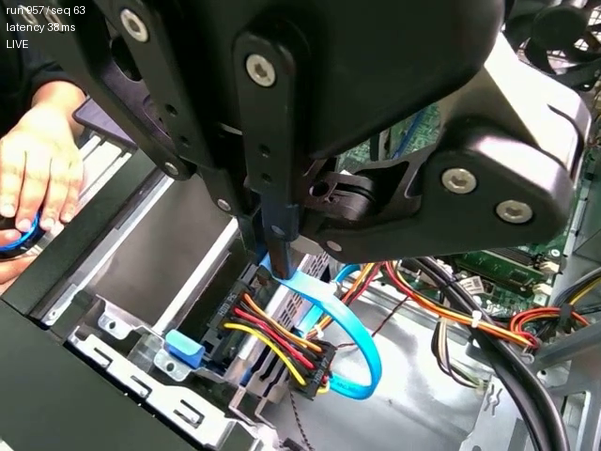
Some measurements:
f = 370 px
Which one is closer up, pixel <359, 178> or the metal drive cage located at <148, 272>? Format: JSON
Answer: {"estimate": "pixel <359, 178>"}
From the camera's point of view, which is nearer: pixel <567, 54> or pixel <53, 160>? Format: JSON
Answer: {"estimate": "pixel <567, 54>"}
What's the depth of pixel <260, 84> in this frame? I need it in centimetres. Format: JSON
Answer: {"estimate_cm": 6.7}
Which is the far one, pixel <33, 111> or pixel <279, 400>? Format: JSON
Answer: {"estimate": "pixel <33, 111>"}
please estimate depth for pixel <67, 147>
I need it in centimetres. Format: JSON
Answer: {"estimate_cm": 42.1}
